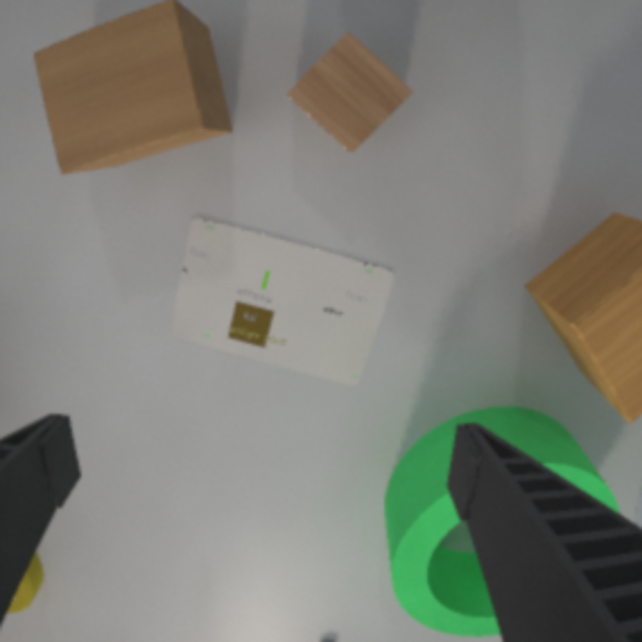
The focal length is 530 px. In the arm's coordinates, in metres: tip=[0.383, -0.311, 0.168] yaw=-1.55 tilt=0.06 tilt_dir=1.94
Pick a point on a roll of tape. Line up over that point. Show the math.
Roll of tape: pixel (435, 514)
Spot straight below the gripper: (294, 311)
Offset right in the picture: about 0.060 m
Offset up in the picture: about -0.066 m
Picture right, in the arm's axes = (cos(yaw), sin(yaw)) = (cos(-1.55), sin(-1.55)) = (0.021, -1.000)
Picture up, in the arm's axes = (-sin(yaw), cos(yaw)) = (1.000, 0.021)
Move = offset right * picture right + offset up * picture up = 0.060 * (0.021, -1.000) + (-0.066) * (1.000, 0.021) = (-0.065, -0.061) m
Target = tip + move = (0.383, -0.311) + (-0.065, -0.061) = (0.318, -0.372) m
Length of the move = sqrt((-0.065)^2 + (-0.061)^2) = 0.089 m
Lined up before moving (within 0.02 m)? 0.089 >= 0.02, so no
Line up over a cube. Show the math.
Cube: pixel (349, 91)
Spot straight below the gripper: (294, 311)
Offset right in the picture: about 0.020 m
Offset up in the picture: about 0.087 m
Picture right, in the arm's axes = (cos(yaw), sin(yaw)) = (cos(-1.55), sin(-1.55)) = (0.021, -1.000)
Picture up, in the arm's axes = (-sin(yaw), cos(yaw)) = (1.000, 0.021)
Move = offset right * picture right + offset up * picture up = 0.020 * (0.021, -1.000) + 0.087 * (1.000, 0.021) = (0.087, -0.018) m
Target = tip + move = (0.383, -0.311) + (0.087, -0.018) = (0.470, -0.329) m
Length of the move = sqrt(0.087^2 + (-0.018)^2) = 0.089 m
Lined up before moving (within 0.02 m)? 0.089 >= 0.02, so no
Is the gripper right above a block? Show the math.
Block: pixel (132, 89)
Spot straight below the gripper: (294, 311)
Offset right in the picture: about -0.048 m
Offset up in the picture: about 0.088 m
Picture right, in the arm's axes = (cos(yaw), sin(yaw)) = (cos(-1.55), sin(-1.55)) = (0.021, -1.000)
Picture up, in the arm's axes = (-sin(yaw), cos(yaw)) = (1.000, 0.021)
Move = offset right * picture right + offset up * picture up = -0.048 * (0.021, -1.000) + 0.088 * (1.000, 0.021) = (0.087, 0.050) m
Target = tip + move = (0.383, -0.311) + (0.087, 0.050) = (0.470, -0.261) m
Length of the move = sqrt(0.087^2 + 0.050^2) = 0.100 m
Lined up (within 0.02 m)? 0.100 >= 0.02, so no
